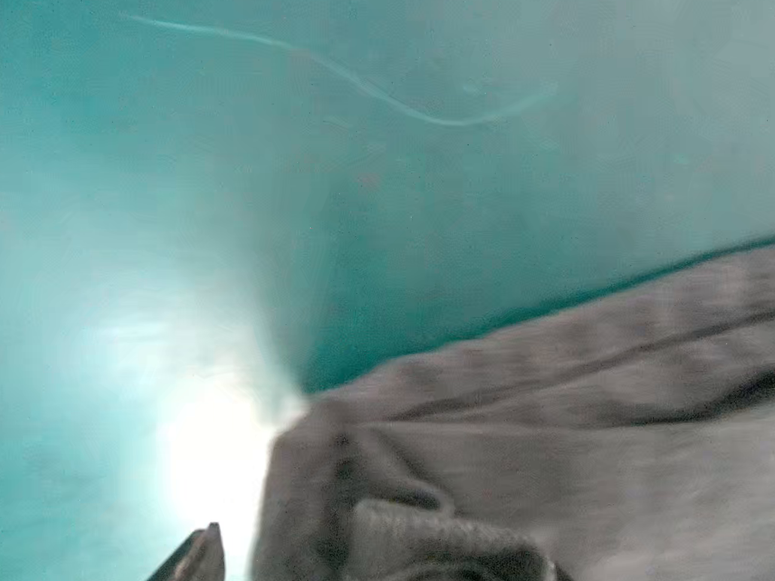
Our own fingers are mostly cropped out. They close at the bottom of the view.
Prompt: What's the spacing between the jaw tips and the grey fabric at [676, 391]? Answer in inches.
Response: approximately 4.2 inches

